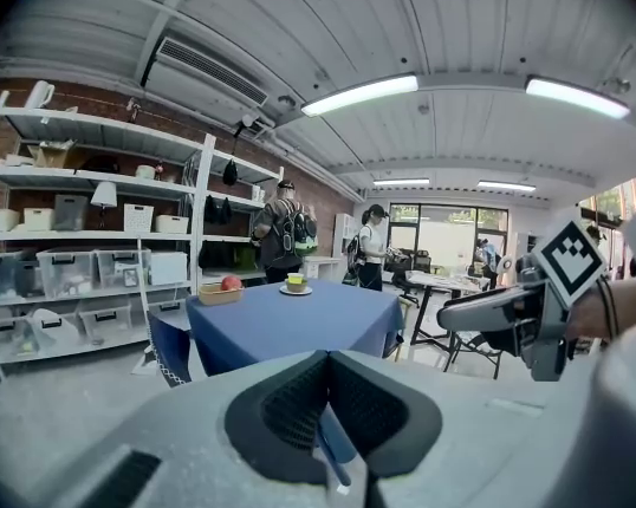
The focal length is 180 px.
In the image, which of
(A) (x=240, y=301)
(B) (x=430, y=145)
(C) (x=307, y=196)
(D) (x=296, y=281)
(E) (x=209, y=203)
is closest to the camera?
(A) (x=240, y=301)

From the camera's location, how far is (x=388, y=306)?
0.700m

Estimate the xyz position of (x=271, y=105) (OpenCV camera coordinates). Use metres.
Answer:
(-0.670, -2.093, 2.101)

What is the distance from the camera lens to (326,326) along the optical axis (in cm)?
48.4

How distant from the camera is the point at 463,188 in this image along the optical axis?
3859 millimetres

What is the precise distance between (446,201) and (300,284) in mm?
5366

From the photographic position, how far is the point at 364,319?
0.546m

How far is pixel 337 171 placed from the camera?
405.8 cm

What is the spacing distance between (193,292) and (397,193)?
18.382 feet

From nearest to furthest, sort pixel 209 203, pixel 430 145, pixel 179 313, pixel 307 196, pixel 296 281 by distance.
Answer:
pixel 296 281
pixel 179 313
pixel 209 203
pixel 430 145
pixel 307 196

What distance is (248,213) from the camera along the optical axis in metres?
2.624

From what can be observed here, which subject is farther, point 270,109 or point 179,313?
point 270,109

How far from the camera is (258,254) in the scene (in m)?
2.507

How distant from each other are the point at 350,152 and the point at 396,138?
1.001 metres

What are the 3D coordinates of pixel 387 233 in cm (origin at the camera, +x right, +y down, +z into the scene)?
(218.0, -67.3, 540.6)

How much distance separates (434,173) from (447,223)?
1.599 m

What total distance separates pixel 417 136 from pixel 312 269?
113.97 inches

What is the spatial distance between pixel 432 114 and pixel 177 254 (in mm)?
3272

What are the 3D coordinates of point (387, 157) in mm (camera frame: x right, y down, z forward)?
(1396, -2002, 3305)

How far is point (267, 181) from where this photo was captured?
8.196ft

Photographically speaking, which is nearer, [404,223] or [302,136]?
[302,136]

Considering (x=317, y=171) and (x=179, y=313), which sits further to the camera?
(x=317, y=171)

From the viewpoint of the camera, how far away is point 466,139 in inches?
79.25
